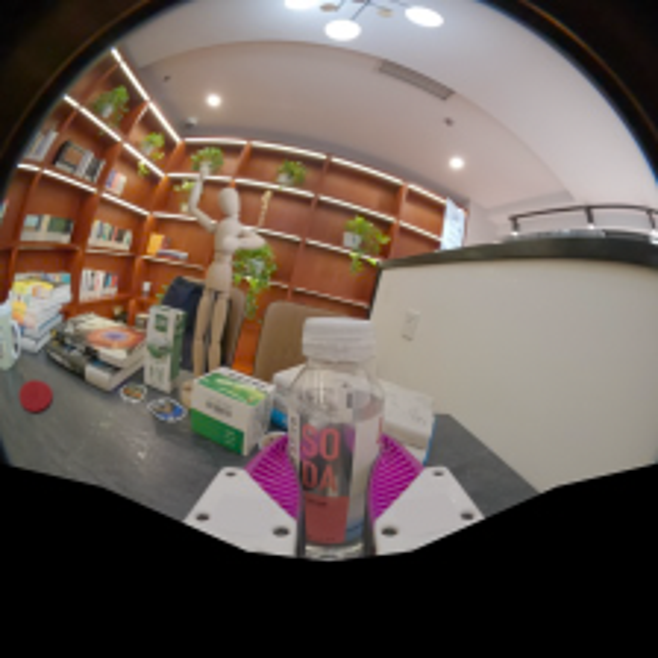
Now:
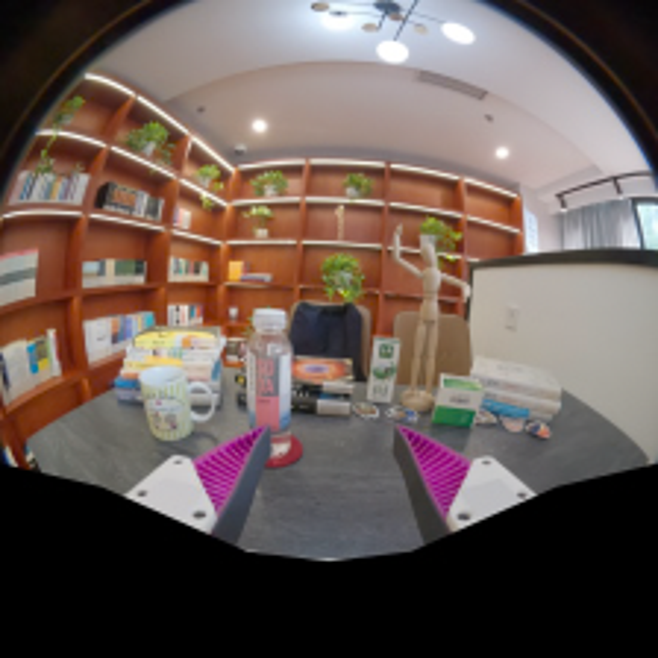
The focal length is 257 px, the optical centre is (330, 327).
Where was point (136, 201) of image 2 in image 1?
[81, 160]
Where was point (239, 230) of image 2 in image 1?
[168, 203]
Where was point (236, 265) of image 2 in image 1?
[157, 239]
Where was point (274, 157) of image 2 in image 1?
[220, 134]
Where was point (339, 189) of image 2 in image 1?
[272, 175]
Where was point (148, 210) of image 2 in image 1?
[88, 170]
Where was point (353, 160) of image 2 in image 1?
[295, 147]
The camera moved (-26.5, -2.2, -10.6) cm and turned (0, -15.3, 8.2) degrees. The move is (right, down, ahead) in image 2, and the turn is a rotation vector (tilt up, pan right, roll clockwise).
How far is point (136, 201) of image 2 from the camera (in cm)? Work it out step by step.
Match in image 1: (81, 160)
Lens distortion: too large to triangulate
Depth by eye ≈ 117.7 cm
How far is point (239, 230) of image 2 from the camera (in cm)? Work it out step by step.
Match in image 1: (168, 203)
Lens distortion: too large to triangulate
Depth by eye ≈ 247.8 cm
